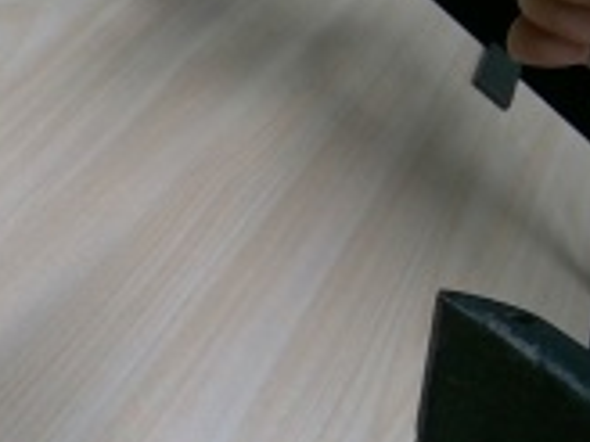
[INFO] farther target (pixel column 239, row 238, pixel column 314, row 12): Pixel column 314, row 12.
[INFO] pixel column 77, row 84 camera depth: 24.4 centimeters.
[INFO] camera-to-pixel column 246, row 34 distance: 31.4 centimeters.
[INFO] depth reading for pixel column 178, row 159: 25.2 centimeters.
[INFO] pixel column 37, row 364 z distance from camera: 18.2 centimeters.
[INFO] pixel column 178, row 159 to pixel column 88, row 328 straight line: 7.5 centimeters.
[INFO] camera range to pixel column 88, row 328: 19.7 centimeters.
